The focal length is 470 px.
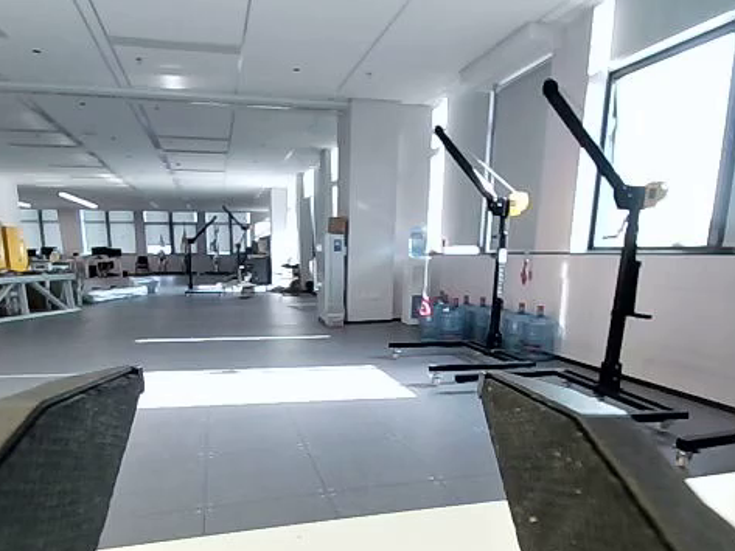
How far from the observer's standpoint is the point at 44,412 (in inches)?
2.44

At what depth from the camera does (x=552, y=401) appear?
77 millimetres

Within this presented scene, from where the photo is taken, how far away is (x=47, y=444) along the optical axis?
62 mm

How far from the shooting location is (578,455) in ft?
0.224

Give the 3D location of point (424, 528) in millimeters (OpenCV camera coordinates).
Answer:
(50, 216, 383)

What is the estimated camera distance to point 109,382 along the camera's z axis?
0.080m

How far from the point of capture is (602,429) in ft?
0.223

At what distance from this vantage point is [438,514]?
407 mm

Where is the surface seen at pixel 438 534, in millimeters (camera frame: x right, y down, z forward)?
(61, 217, 377)

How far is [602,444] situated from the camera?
6.6 centimetres

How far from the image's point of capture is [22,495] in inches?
2.27

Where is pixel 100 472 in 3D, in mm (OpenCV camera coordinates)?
(-48, 35, 77)
